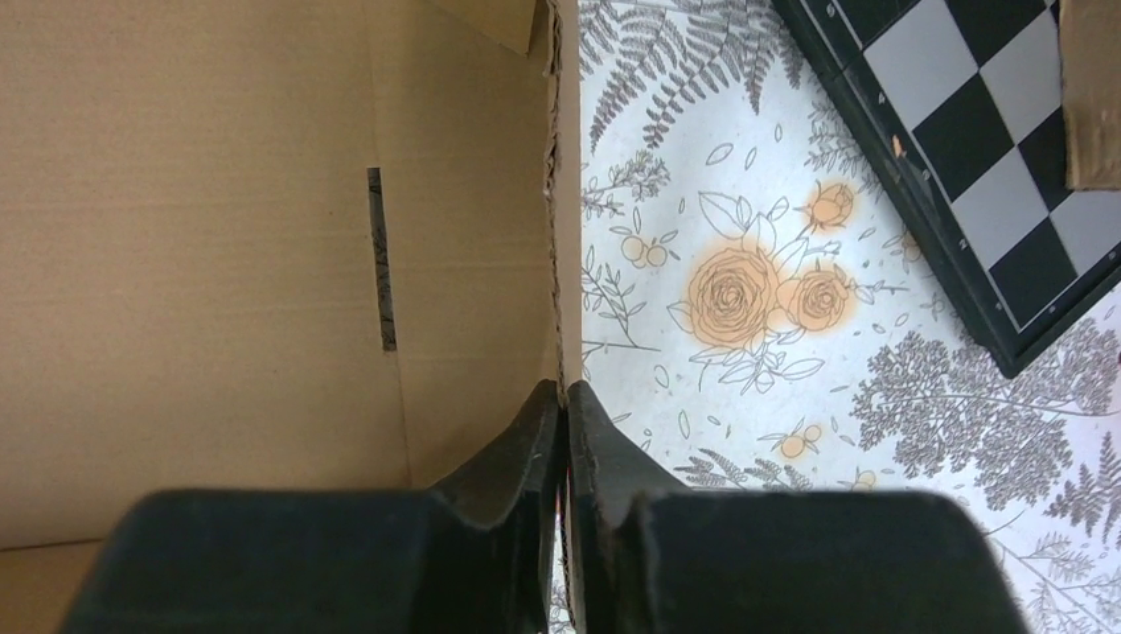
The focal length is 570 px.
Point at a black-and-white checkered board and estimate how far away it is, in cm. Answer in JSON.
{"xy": [936, 69], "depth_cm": 21.0}
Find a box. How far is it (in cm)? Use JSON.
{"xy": [208, 370], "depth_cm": 18.9}
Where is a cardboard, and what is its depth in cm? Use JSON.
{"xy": [1084, 95], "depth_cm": 21.4}
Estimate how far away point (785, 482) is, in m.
0.261
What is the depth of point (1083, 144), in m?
0.221
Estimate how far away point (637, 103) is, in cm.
21.0
